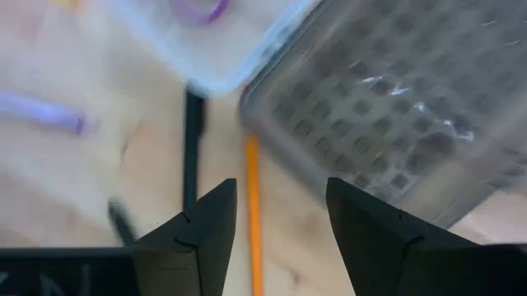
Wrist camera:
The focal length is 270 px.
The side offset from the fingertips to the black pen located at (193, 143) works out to 0.058 m left.
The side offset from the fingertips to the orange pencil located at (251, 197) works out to 0.018 m left.
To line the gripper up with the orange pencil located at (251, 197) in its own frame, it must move 0.042 m down.
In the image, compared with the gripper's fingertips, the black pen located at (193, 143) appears higher.
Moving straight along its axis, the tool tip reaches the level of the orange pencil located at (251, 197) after 0.065 m.
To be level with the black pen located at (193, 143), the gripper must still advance 0.077 m.
